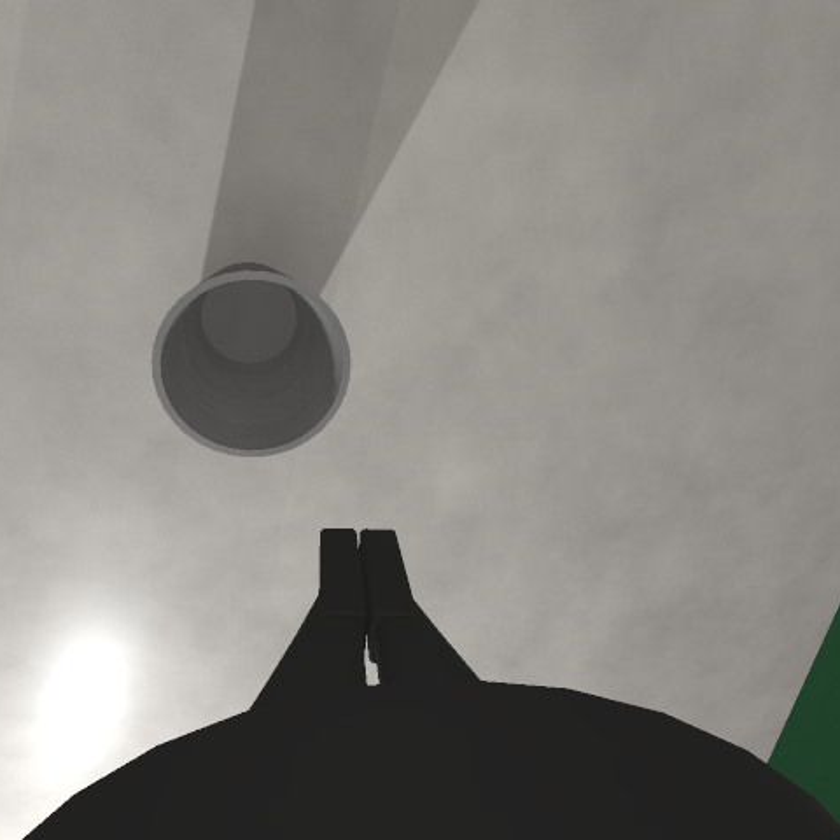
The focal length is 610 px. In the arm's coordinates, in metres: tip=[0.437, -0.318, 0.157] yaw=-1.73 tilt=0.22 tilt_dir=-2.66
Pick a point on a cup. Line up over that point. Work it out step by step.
Cup: pixel (251, 363)
Where the gripper would land: (303, 367)
Error right in the image ≈ -0.022 m
Error up in the image ≈ -0.008 m
Image right, in the arm's axes = (cos(yaw), sin(yaw)) = (cos(-1.73), sin(-1.73)) = (-0.159, -0.987)
Image up, in the arm's axes = (-sin(yaw), cos(yaw)) = (0.987, -0.159)
Move = error right × image right + error up × image up = -0.022 × (-0.159, -0.987) + (-0.008) × (0.987, -0.159) = (-0.004, 0.023) m
Goal = tip + move = (0.437, -0.318) + (-0.004, 0.023) = (0.433, -0.295) m
Distance to move = √((-0.004)² + 0.023²) = 0.023 m
Lined up already (within 0.02 m)? 0.023 ≥ 0.02, so no
